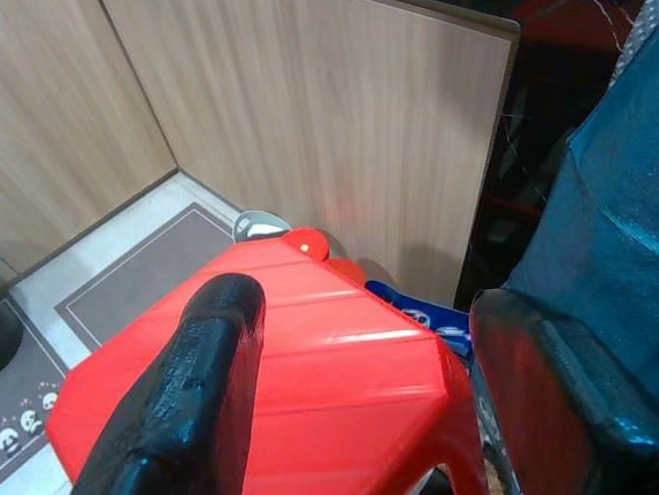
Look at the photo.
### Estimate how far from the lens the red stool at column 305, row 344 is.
around 36.1 centimeters

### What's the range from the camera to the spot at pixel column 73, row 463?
around 36.8 centimeters

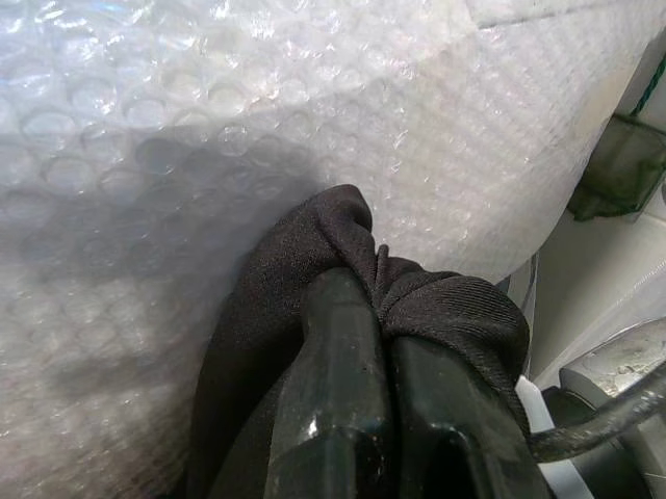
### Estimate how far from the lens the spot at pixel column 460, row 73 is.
around 12.8 centimeters

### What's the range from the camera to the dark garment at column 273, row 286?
around 10.2 centimeters

